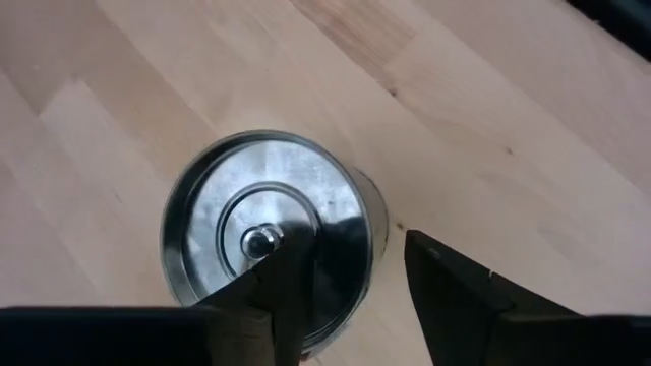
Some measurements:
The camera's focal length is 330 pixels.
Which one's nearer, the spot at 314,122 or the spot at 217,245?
the spot at 217,245

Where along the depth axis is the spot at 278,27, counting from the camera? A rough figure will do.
approximately 21cm

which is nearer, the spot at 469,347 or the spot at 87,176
the spot at 469,347

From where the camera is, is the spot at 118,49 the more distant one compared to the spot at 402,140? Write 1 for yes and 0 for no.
1

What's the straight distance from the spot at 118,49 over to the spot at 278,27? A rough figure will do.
approximately 12cm

